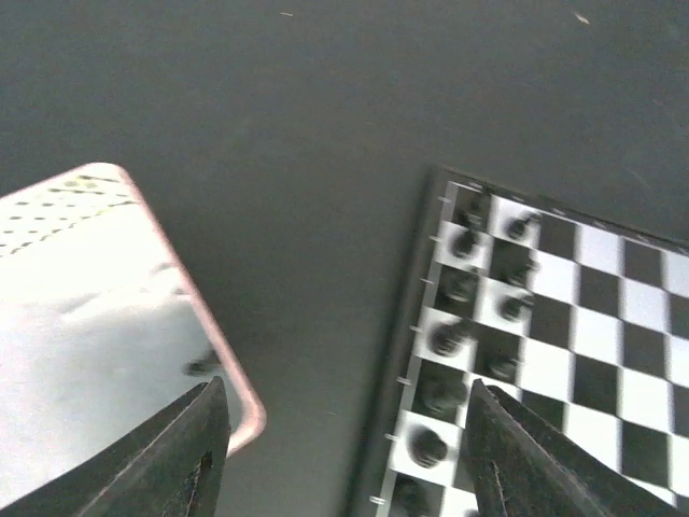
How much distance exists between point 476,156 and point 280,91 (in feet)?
0.533

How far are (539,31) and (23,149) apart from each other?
1.453ft

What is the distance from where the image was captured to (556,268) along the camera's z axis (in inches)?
11.10

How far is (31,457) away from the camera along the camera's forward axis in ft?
0.723

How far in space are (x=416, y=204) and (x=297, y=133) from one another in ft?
0.341

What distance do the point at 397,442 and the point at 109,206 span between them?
0.225 meters

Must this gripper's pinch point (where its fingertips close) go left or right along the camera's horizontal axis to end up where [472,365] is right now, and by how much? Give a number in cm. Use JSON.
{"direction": "right", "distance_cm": 7.4}

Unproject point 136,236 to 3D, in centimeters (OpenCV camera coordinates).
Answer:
(-13.6, -1.6, 27.2)

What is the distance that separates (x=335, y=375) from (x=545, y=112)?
0.282 metres

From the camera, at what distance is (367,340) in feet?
0.867

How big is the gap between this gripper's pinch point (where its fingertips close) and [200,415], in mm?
33

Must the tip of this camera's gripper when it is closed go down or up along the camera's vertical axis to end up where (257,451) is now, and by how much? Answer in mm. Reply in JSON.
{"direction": "down", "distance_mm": 73}

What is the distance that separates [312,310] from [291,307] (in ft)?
0.045

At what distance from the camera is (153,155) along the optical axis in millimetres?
297

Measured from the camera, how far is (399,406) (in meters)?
0.237

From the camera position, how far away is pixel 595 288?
0.918 feet

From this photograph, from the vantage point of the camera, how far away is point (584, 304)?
27.4 centimetres

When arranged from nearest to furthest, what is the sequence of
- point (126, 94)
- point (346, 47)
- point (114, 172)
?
point (114, 172)
point (126, 94)
point (346, 47)

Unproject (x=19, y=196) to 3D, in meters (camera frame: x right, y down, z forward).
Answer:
(-0.174, -0.035, 0.223)

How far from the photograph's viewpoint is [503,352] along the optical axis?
0.837 feet

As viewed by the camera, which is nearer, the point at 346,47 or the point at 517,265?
the point at 517,265

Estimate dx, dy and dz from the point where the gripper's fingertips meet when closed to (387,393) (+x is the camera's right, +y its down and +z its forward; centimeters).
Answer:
(2.3, 4.2, 14.3)

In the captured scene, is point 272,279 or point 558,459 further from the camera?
point 272,279

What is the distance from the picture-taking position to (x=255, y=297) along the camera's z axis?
266mm

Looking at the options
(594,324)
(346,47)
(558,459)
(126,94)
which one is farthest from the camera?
(346,47)

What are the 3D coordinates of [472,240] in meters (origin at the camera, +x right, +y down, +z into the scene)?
(0.083, -0.014, 0.277)

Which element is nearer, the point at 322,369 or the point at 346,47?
the point at 322,369
